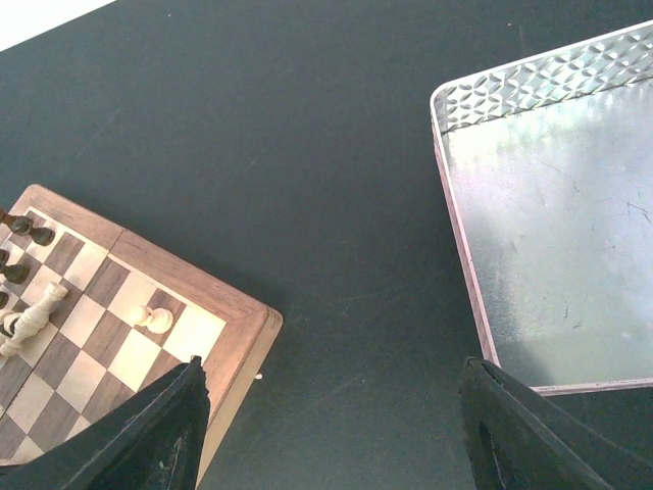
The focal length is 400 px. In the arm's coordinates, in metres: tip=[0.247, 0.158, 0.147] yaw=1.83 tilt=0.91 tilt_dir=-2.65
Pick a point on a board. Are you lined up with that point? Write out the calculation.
Board: pixel (71, 373)
Where the gripper would land if it went straight down: (408, 408)
Gap right in the picture ≈ -0.218 m
Gap up in the picture ≈ 0.023 m
Picture right, in the arm's axes = (cos(yaw), sin(yaw)) = (cos(1.83), sin(1.83)) = (-0.256, 0.967)
Picture up, in the arm's axes = (-sin(yaw), cos(yaw)) = (-0.967, -0.256)
Move = gap right × picture right + gap up × picture up = -0.218 × (-0.256, 0.967) + 0.023 × (-0.967, -0.256) = (0.034, -0.217) m
New position = tip + move = (0.247, 0.158) + (0.034, -0.217) = (0.281, -0.059) m
Length of the move = √(0.034² + (-0.217)²) = 0.220 m
Lined up (within 0.02 m)? 0.220 ≥ 0.02, so no
